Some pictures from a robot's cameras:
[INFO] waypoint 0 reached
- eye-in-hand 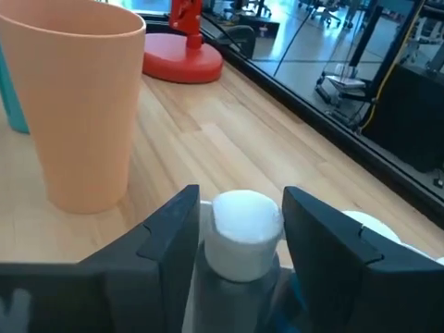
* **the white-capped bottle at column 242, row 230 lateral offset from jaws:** Left by 0.1 inches.
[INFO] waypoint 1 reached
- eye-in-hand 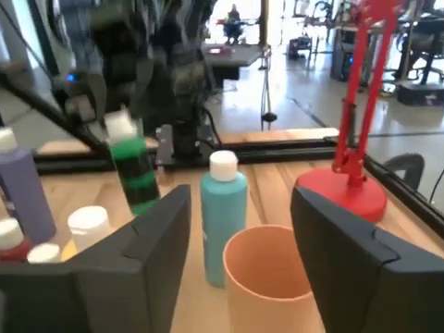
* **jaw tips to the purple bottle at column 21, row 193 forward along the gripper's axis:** 10.0 inches.
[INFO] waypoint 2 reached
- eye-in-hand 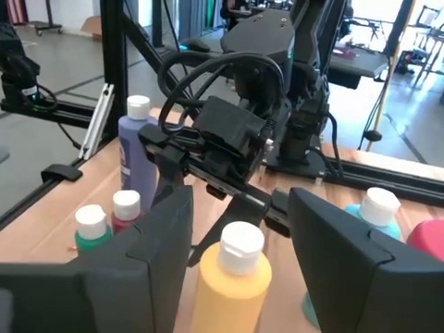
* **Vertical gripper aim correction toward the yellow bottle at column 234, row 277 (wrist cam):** Down.
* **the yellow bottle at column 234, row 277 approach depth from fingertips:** 2.3 inches.
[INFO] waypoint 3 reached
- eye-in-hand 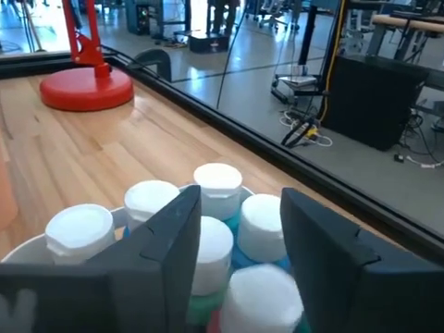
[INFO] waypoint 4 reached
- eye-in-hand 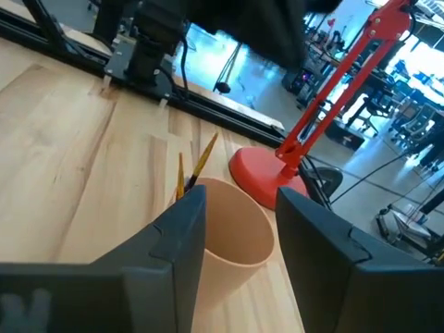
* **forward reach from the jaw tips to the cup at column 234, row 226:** 4.3 inches.
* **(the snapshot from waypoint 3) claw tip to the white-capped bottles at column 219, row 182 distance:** 1.9 inches.
